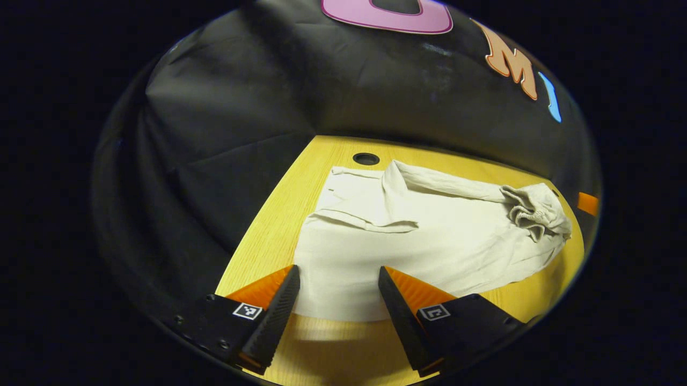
Q1. Is point (225, 106) less than 46 centimeters out from the lens?
A1. yes

Q2. How far does the camera sit from point (238, 138)?
A2. 34.3 centimeters

Q3. Along the viewing direction, how far away is point (270, 116)?
A3. 34.1 centimeters

Q4. hey which is further back, point (335, 241) or point (243, 125)
A4. point (243, 125)

Q5. what is distance between point (247, 163) and point (335, 241)
A5. 36.9 centimeters

